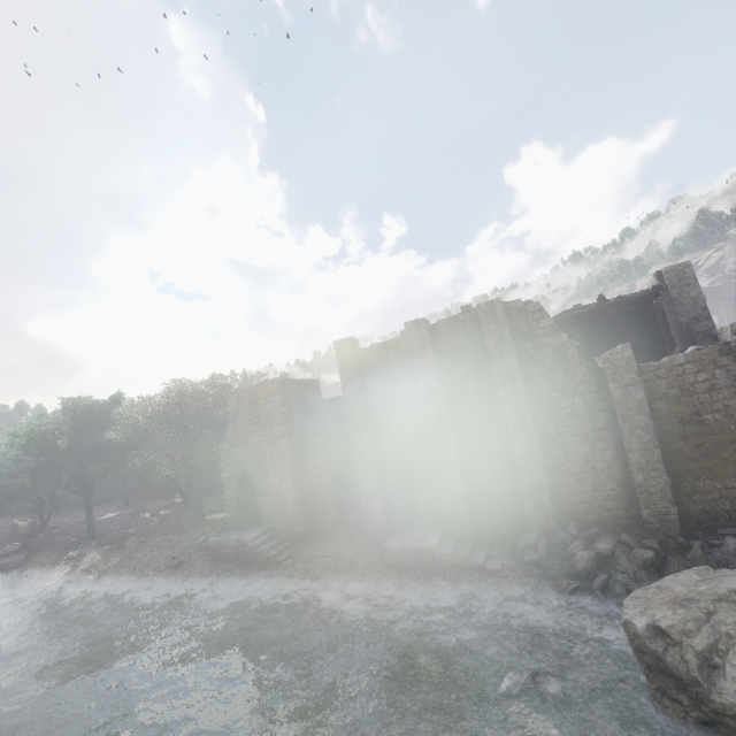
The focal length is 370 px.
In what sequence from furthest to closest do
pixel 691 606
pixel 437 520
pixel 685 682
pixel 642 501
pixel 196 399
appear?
pixel 196 399 → pixel 437 520 → pixel 642 501 → pixel 691 606 → pixel 685 682

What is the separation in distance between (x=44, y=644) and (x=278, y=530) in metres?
12.3

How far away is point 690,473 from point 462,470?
33.4 feet

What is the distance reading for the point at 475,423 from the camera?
810 inches

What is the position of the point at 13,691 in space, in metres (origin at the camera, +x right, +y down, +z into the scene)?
(-14.72, 13.44, 15.27)

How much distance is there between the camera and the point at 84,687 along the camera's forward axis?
14.9 metres

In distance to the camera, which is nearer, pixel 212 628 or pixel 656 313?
pixel 212 628

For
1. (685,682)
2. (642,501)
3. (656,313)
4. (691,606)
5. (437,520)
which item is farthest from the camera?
(656,313)

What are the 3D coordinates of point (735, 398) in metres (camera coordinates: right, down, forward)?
(16.22, 1.35, 16.25)

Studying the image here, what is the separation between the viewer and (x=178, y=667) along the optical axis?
49.8 ft

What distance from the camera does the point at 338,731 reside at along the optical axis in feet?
36.5

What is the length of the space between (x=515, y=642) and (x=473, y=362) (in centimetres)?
1265

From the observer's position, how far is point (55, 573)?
26328 millimetres

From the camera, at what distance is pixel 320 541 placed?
23.8 metres

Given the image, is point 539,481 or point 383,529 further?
point 383,529

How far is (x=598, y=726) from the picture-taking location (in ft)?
33.1

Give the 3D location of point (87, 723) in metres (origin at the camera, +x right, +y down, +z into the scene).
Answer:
(-9.83, 12.49, 12.91)

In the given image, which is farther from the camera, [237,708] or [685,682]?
[237,708]

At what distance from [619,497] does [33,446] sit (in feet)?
135

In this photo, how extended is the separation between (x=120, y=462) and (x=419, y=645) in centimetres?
2970

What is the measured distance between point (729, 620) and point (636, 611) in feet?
6.70

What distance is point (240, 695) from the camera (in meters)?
13.1

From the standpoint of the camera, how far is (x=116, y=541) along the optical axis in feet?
94.4
